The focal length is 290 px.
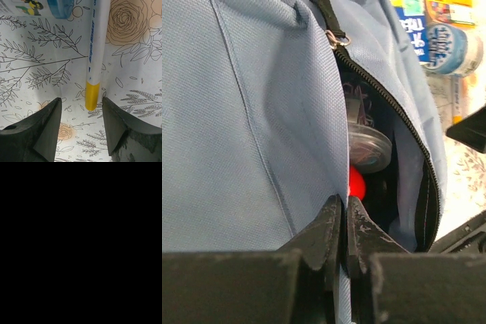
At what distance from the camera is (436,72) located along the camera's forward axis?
400 millimetres

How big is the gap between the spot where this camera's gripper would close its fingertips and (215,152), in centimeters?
9.9

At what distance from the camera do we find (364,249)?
7.8cm

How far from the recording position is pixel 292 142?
0.193 metres

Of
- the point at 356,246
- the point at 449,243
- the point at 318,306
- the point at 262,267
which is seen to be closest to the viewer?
the point at 262,267

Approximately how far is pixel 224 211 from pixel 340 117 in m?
0.109

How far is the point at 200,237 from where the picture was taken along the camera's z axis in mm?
199

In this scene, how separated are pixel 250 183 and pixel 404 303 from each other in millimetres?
181

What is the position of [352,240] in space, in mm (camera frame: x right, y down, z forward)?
(9, 24, 86)

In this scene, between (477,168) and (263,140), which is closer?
(263,140)

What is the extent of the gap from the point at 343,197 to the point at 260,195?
8.8 centimetres

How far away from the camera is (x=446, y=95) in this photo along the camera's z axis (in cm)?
45.4

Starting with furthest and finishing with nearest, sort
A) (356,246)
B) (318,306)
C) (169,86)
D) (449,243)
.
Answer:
(449,243), (169,86), (356,246), (318,306)

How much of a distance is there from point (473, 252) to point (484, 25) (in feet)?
1.364

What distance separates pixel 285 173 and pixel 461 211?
390mm

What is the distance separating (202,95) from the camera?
0.195 meters

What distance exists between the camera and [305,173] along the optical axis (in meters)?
0.187

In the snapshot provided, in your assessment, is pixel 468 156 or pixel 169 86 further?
pixel 468 156

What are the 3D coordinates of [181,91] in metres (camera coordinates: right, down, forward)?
(-0.089, -0.044, 0.191)

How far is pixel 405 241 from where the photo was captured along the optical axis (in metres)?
0.206

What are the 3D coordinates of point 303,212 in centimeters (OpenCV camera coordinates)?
(-1.3, 3.3, 19.3)

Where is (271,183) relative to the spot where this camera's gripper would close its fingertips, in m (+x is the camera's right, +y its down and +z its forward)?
(-0.047, -0.005, 0.053)

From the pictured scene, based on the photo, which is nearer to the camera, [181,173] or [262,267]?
[262,267]

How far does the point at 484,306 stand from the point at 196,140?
0.194m

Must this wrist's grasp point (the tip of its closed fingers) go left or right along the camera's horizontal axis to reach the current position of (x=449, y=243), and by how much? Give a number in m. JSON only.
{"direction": "right", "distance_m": 0.198}

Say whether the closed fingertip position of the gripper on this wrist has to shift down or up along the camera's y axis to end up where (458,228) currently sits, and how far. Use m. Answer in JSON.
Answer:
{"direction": "down", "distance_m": 0.092}

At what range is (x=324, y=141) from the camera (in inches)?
5.67
